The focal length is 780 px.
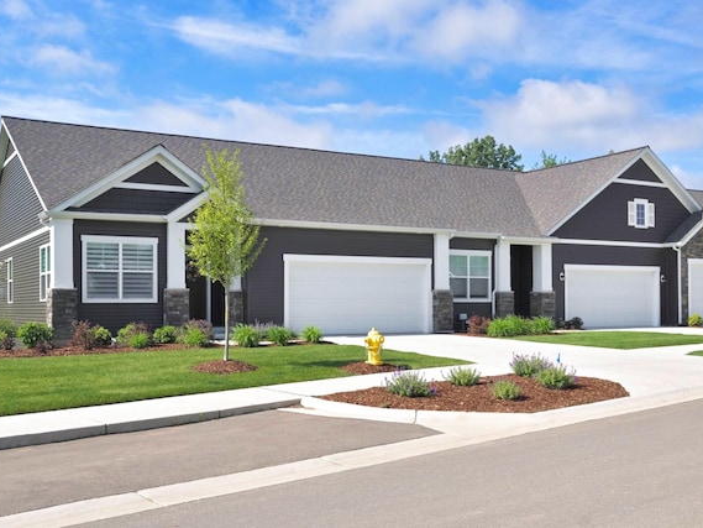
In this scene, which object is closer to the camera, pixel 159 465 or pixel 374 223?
pixel 159 465

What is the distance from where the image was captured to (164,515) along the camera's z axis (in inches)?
260

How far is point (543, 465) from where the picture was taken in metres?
8.08

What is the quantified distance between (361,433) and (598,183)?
23193 mm

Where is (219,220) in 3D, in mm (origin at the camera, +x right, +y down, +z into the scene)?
(-2583, -845, 15104)

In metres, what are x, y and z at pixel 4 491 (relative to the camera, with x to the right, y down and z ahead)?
(-3.34, 2.19, 7.40)

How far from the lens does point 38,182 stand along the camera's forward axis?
22.2m

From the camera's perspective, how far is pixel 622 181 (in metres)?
31.1

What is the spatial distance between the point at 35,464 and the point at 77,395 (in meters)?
3.65

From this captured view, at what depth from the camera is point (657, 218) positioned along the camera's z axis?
1269 inches

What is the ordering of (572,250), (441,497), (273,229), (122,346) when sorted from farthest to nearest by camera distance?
(572,250)
(273,229)
(122,346)
(441,497)

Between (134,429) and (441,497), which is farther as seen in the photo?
(134,429)

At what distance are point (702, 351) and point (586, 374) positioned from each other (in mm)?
6382

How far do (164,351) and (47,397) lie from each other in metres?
6.78

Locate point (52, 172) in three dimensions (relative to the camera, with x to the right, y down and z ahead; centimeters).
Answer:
(-889, -272, 2290)

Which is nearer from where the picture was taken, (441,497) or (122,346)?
(441,497)

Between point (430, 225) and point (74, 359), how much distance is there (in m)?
13.8

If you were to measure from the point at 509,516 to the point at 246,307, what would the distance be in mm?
18014

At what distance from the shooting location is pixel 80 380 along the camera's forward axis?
13602mm

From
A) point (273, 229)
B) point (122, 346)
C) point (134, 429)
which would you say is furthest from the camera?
point (273, 229)

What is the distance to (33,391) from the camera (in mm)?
12307

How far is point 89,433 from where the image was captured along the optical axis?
996cm

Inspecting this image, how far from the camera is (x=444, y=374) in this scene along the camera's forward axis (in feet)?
48.5
